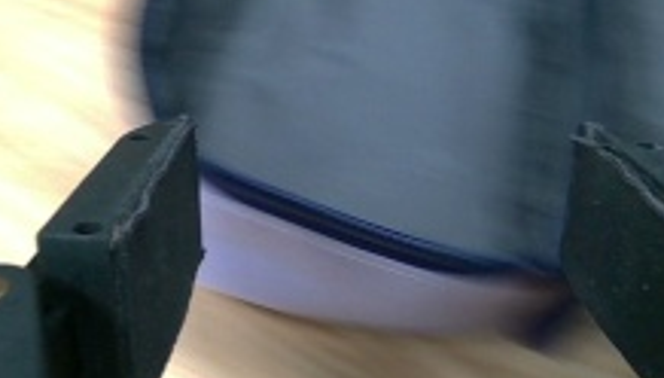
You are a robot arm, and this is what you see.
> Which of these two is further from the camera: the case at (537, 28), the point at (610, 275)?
the case at (537, 28)
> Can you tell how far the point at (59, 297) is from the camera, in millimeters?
71 millimeters
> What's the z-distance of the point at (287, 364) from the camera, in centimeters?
15.2 centimeters
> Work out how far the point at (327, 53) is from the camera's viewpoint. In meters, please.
0.196 meters
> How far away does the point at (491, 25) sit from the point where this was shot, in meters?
0.197 meters
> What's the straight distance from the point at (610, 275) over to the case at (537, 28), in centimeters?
12.4 centimeters
